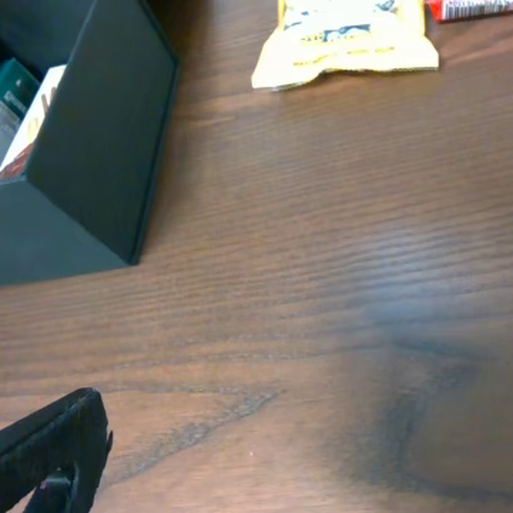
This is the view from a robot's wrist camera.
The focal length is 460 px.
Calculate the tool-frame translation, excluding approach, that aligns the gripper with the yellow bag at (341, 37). Right by 10 millimetres, up by 75 millimetres.
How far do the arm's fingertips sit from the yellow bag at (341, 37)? Roughly 244 millimetres.
